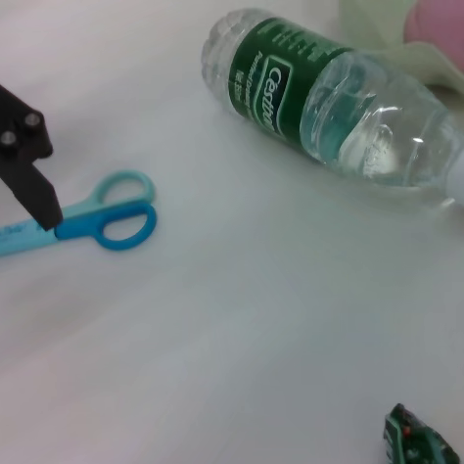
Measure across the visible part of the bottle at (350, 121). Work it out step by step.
True size ≈ 5.6 cm
Edge pixels: (329, 165), (379, 62)
Size in pixels = √((379 − 329)² + (165 − 62)²) = 114 px
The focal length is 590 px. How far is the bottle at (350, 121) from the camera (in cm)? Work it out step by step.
Depth = focal length × true size / size in pixels = 590 × 5.6 / 114 = 29.0 cm
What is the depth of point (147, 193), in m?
0.33
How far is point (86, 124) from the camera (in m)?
0.38
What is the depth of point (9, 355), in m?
0.29
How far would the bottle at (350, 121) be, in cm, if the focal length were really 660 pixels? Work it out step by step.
Depth = focal length × true size / size in pixels = 660 × 5.6 / 114 = 32.4 cm
